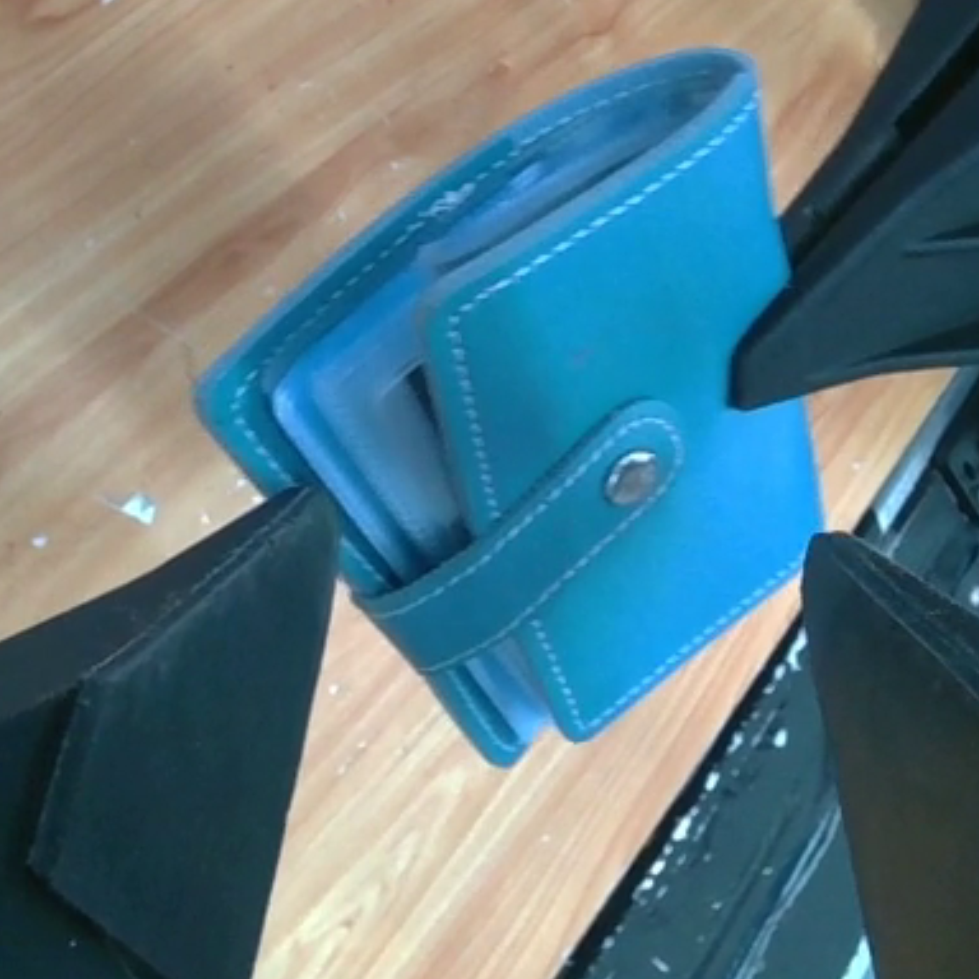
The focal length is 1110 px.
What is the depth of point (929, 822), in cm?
9.7
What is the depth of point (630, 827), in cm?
42.0
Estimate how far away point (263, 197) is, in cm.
36.1
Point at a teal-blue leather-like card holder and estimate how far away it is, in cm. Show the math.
Location: (574, 421)
Edges: (351, 588), (782, 241)
Size in pixels = √((782 - 351)² + (588 - 241)²) = 553 px
Real size ≈ 8.2 cm
Distance = focal length × real size / size in pixels = 1110 × 8.2 / 553 = 16.5 cm
